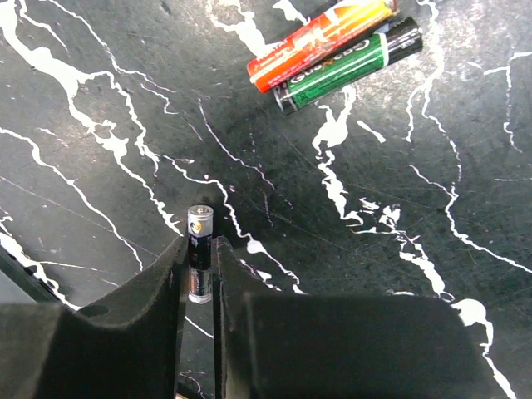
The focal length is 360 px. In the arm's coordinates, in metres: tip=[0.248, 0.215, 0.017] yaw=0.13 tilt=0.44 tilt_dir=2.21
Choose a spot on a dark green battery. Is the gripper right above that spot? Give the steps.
Dark green battery: at (389, 46)
Where the gripper would land: (198, 245)
Offset right in the picture ~ 0.058 m
Offset up in the picture ~ 0.078 m
Picture right, in the arm's axes = (cos(yaw), sin(yaw)) = (cos(0.13), sin(0.13)) = (0.992, 0.130)
Picture up, in the arm's axes = (-sin(yaw), cos(yaw)) = (-0.130, 0.992)
Move = offset right * picture right + offset up * picture up = 0.058 * (0.992, 0.130) + 0.078 * (-0.130, 0.992) = (0.047, 0.085) m
Target = tip + move = (0.248, 0.215) + (0.047, 0.085) = (0.295, 0.300) m
Length of the move = sqrt(0.047**2 + 0.085**2) = 0.097 m
Lined up (within 0.02 m)? 0.097 >= 0.02, so no
